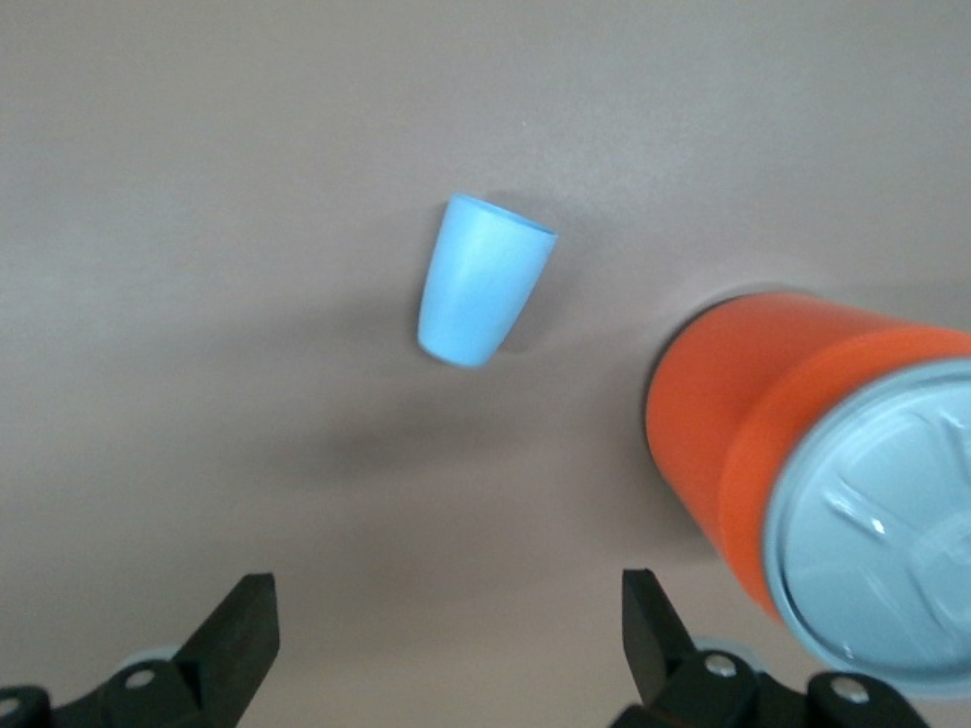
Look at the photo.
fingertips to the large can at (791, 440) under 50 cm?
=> yes
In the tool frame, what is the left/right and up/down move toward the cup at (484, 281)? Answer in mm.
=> Shift 10 mm right and 89 mm up.
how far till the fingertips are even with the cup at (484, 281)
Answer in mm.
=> I'd say 228 mm.
